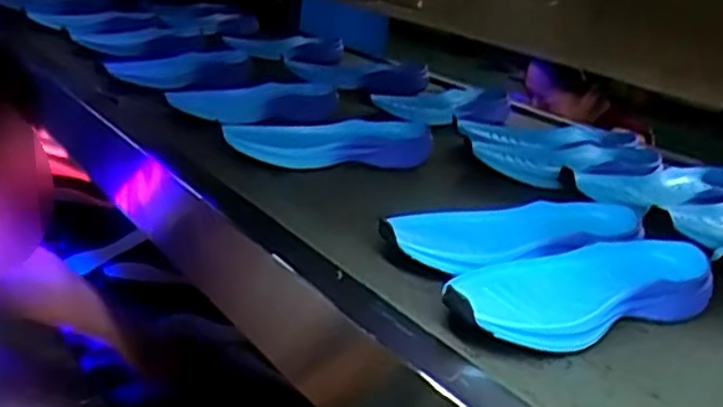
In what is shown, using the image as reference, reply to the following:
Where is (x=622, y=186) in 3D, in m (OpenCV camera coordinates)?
(0.327, -0.021, 0.882)

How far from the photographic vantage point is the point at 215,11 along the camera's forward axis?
69.01 inches

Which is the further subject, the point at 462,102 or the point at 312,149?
the point at 462,102

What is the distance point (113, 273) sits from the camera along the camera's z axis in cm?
126.3

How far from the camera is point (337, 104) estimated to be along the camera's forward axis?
109.1cm

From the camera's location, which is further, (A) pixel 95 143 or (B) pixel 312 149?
(A) pixel 95 143

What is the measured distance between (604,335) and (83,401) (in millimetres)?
793

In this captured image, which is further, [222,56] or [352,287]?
[222,56]

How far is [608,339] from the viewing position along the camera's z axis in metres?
0.530

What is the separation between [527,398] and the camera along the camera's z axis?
0.452 m

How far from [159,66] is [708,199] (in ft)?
2.746

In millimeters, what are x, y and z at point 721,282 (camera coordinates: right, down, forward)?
(334, 73, 657)

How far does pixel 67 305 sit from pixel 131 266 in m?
0.205

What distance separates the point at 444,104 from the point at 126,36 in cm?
65.7

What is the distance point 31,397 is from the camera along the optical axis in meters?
1.026

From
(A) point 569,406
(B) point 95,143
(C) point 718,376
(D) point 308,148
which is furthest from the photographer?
(B) point 95,143

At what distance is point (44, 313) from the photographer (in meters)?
1.075

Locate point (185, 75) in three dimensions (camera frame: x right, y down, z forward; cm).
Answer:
(-28.2, -20.7, 113.5)

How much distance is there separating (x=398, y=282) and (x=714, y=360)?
0.813 feet

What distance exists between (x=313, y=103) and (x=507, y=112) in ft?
1.166

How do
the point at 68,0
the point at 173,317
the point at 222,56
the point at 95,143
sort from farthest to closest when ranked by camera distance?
1. the point at 68,0
2. the point at 222,56
3. the point at 173,317
4. the point at 95,143

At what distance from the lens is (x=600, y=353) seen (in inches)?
20.13

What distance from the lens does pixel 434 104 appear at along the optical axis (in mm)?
1171
